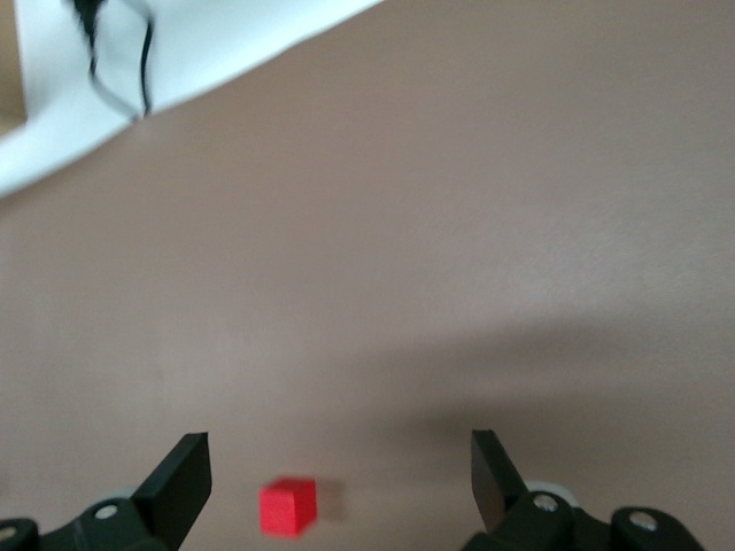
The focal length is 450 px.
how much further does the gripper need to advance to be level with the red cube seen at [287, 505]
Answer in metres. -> 0.181 metres.
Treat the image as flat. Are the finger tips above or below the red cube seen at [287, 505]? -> Above.
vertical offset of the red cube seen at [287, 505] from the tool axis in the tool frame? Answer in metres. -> 0.149 metres down.
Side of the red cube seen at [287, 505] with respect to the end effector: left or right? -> Left.
